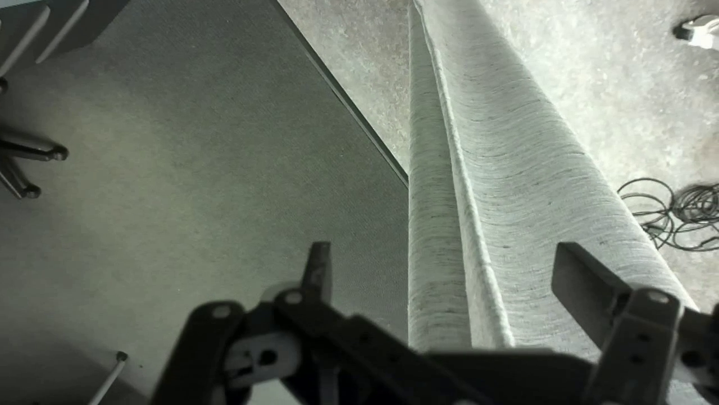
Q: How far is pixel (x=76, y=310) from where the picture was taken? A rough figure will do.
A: ~255 cm
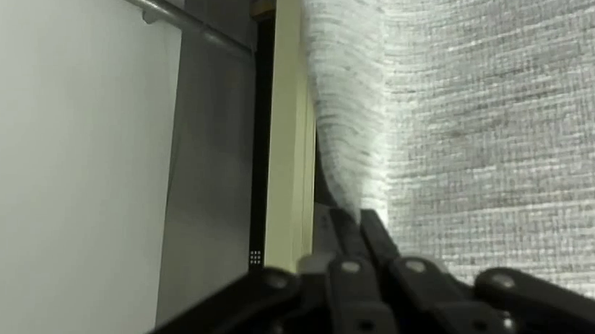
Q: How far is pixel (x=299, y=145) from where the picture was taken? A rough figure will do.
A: ~120 cm
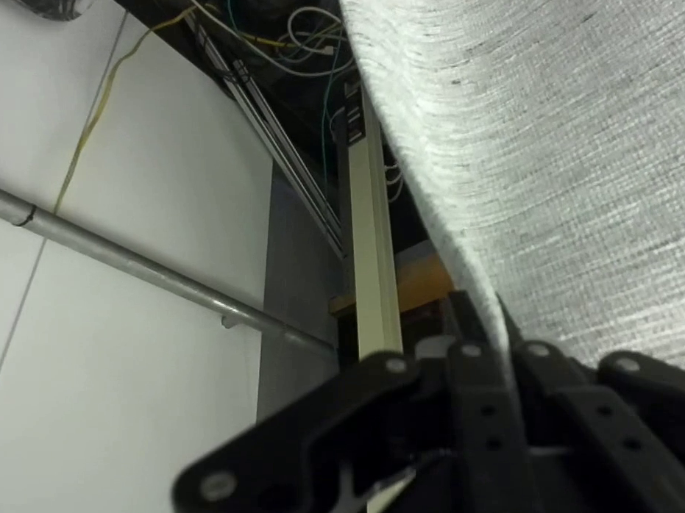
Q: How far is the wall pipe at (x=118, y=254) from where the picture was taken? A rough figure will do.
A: ~112 cm
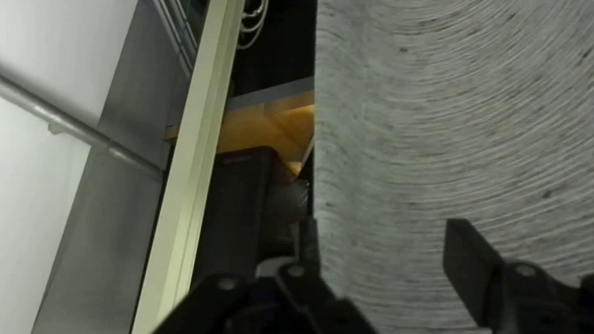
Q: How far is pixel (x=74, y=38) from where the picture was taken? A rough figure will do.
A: ~134 cm
